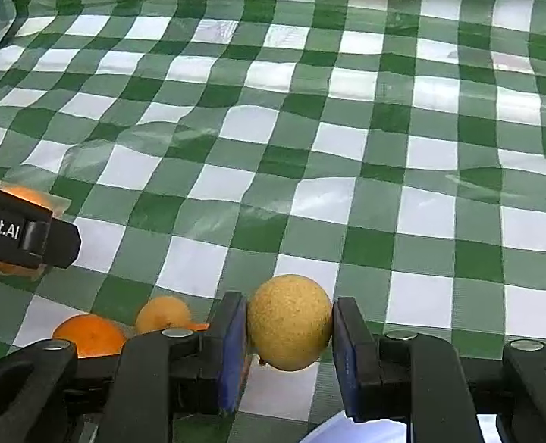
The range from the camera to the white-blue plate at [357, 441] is 19.6 centimetres.
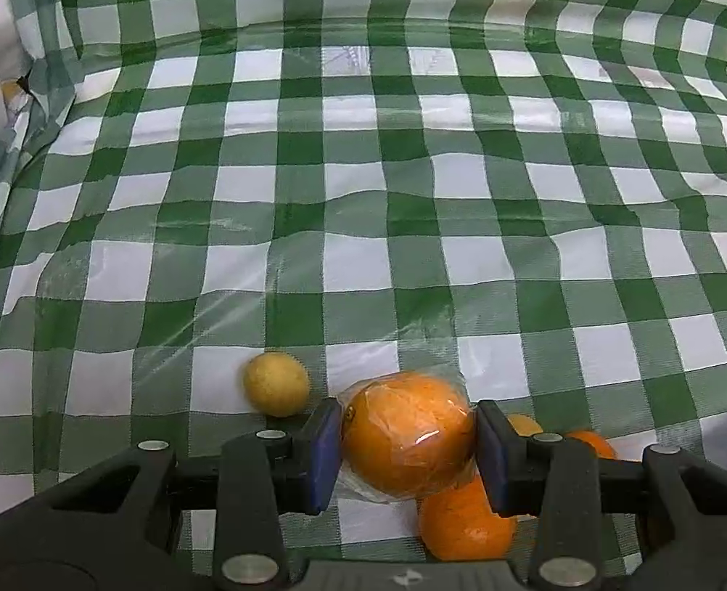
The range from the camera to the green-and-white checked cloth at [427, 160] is 30.4 centimetres.
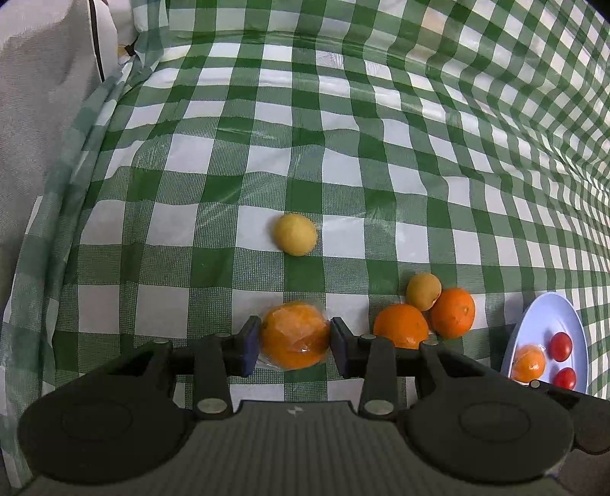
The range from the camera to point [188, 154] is 19.2 centimetres.
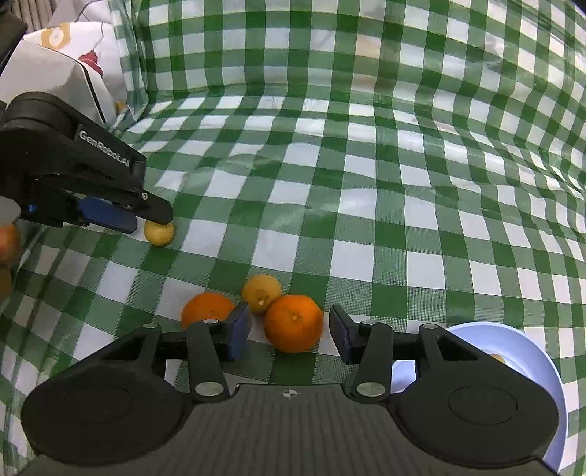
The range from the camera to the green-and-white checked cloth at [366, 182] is 25.1 centimetres.
